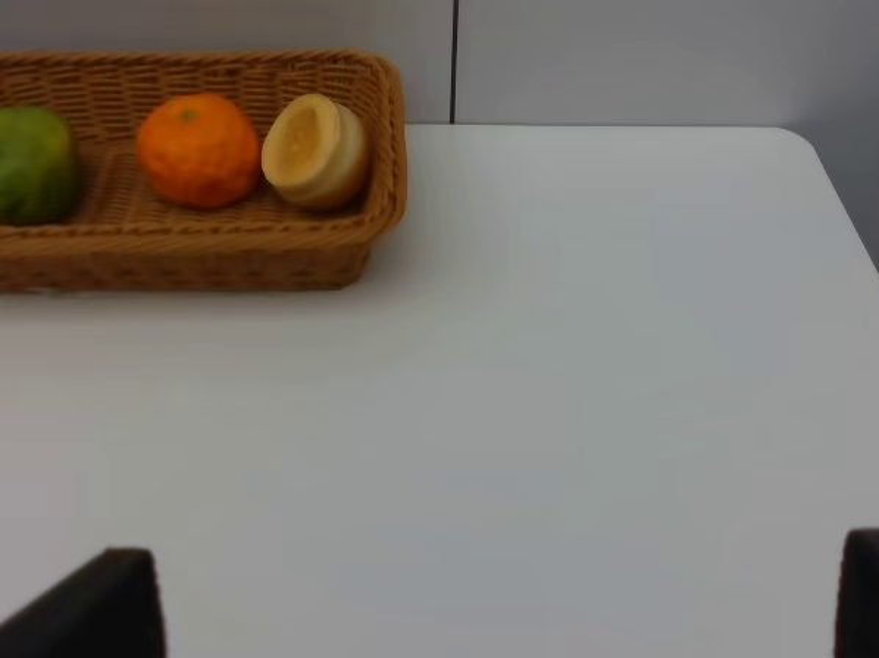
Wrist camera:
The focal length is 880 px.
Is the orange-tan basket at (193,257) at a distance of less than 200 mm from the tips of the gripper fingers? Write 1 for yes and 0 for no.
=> 0
